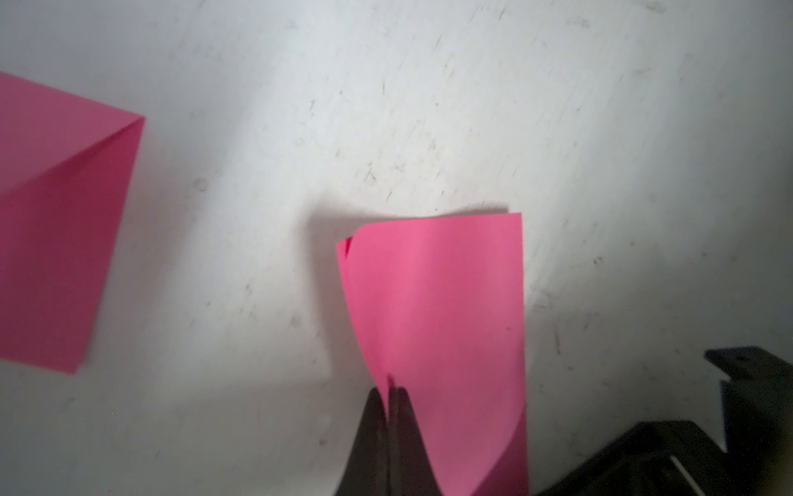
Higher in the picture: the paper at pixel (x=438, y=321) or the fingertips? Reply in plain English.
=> In the picture, the paper at pixel (x=438, y=321) appears higher than the fingertips.
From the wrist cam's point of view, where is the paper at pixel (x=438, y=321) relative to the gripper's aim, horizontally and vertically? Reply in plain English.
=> Move 15 mm to the right and 26 mm up.
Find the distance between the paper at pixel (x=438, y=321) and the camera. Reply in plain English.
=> The paper at pixel (x=438, y=321) sits about 90 mm away.
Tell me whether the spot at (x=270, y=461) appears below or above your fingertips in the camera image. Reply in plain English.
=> The spot at (x=270, y=461) appears below the fingertips in the camera image.
